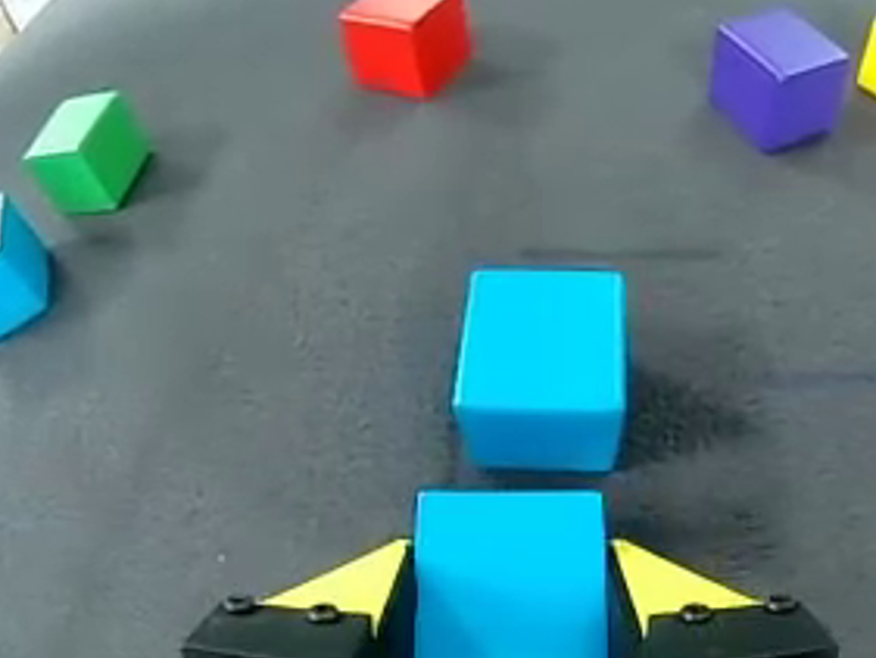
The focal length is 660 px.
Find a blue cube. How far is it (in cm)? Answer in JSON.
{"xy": [537, 394], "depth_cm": 11.3}
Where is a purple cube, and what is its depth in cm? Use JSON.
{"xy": [780, 82], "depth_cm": 16.7}
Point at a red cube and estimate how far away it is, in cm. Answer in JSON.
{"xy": [406, 35], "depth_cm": 19.0}
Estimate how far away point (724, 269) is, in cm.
16.3
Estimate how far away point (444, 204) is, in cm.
18.2
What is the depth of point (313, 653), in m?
0.063
